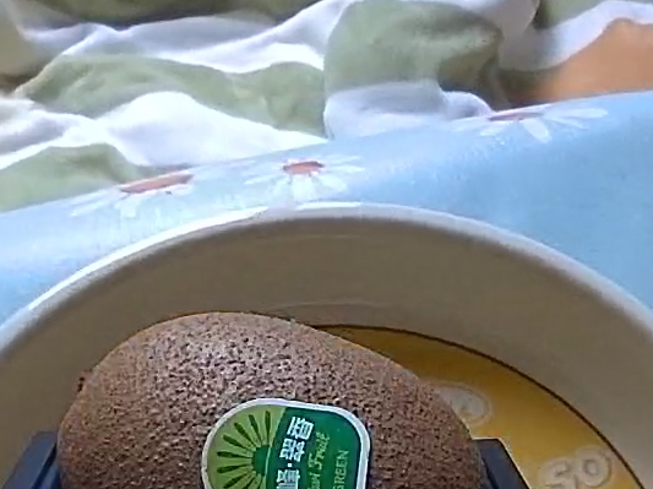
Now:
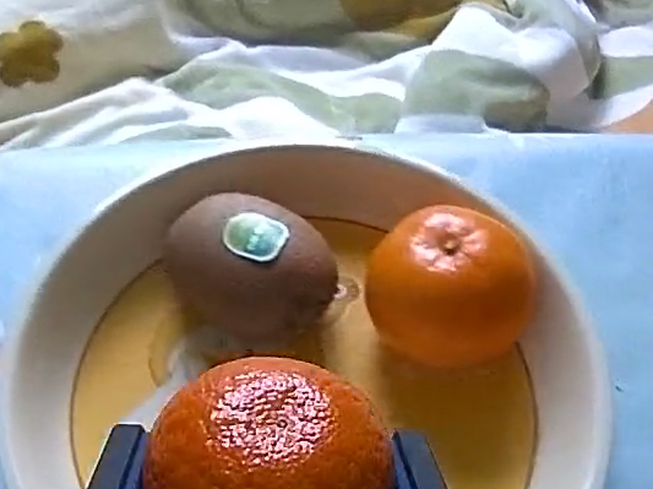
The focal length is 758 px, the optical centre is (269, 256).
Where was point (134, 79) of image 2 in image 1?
out of view
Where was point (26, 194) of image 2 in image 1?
out of view
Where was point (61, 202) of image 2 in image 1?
out of view
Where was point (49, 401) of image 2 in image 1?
out of view
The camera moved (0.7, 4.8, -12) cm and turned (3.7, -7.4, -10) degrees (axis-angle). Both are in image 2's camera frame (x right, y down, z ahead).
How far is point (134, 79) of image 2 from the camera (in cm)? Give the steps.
In image 1: out of view, so can't triangulate
Estimated depth ≈ 65.6 cm
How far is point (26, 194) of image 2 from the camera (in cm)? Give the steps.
In image 1: out of view, so can't triangulate
Estimated depth ≈ 32.8 cm
